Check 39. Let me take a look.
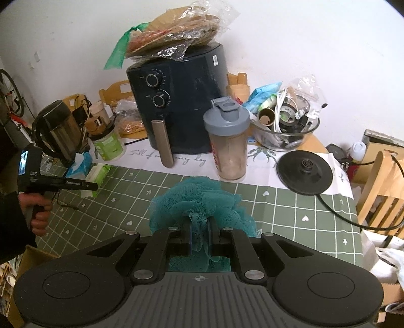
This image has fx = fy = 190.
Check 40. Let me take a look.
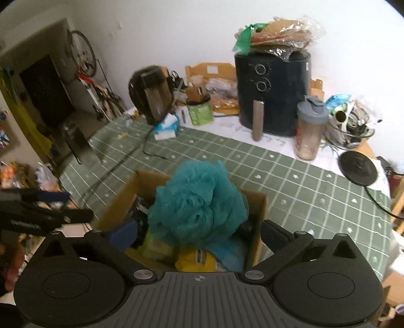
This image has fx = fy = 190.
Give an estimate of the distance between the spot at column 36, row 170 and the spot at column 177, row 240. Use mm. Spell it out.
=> one thousand nine hundred fifty-two millimetres
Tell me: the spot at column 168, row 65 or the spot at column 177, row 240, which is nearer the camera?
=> the spot at column 177, row 240
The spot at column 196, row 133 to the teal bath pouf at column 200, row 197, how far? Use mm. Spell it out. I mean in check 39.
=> three hundred sixty-five millimetres
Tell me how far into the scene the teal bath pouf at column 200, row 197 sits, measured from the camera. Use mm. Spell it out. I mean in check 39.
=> one hundred thirty-eight millimetres
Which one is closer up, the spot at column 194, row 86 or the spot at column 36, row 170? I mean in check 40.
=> the spot at column 194, row 86
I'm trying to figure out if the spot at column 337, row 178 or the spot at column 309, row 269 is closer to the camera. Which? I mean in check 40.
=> the spot at column 309, row 269
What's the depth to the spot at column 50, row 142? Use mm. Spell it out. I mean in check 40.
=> two thousand two hundred seventeen millimetres
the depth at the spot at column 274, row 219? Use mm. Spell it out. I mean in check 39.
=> three hundred sixty-six millimetres
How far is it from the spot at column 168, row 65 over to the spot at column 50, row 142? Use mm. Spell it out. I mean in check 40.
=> two thousand three hundred thirty-five millimetres
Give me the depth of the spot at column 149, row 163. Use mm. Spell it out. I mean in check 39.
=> five hundred sixty-six millimetres
